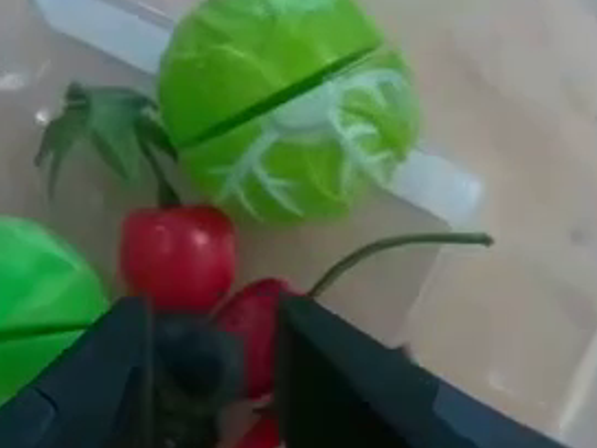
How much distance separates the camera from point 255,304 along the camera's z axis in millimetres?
139

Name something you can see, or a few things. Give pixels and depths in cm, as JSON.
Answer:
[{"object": "dark berry", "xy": [192, 363], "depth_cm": 12.6}]

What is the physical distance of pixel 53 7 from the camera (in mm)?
179

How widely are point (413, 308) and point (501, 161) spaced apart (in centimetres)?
4.1

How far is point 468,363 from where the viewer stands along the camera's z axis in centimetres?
17.0

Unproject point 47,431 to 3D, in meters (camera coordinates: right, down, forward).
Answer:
(-0.023, 0.019, 0.062)

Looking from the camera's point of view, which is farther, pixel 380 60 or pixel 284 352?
pixel 380 60

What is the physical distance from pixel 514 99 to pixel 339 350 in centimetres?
11.5

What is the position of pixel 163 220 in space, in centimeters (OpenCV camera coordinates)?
(-2.7, -0.1, 14.2)

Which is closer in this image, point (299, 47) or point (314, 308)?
point (314, 308)

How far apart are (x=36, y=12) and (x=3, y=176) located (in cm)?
4.6

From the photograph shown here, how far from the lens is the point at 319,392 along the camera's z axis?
86 millimetres

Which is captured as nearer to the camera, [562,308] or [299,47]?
[299,47]

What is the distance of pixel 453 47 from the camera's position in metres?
0.184

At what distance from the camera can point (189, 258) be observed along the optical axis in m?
0.139

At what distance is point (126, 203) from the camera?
167mm

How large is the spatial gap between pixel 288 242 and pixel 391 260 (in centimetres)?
2.4

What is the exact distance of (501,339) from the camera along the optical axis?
171 millimetres
